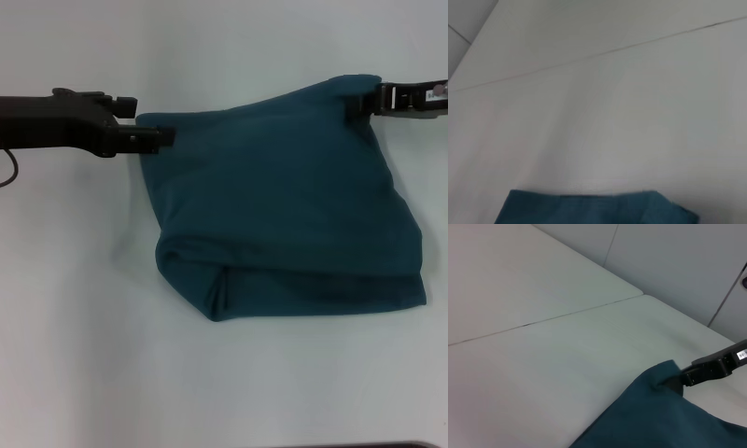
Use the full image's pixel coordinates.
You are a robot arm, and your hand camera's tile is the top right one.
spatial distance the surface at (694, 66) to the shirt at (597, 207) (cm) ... 18
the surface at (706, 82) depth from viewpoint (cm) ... 29
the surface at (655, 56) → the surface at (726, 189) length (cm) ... 19
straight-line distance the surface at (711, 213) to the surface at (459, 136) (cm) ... 49
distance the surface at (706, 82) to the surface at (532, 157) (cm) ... 24
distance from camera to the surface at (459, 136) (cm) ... 55
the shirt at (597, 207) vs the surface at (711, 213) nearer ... surface at (711, 213)
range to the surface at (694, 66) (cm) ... 31
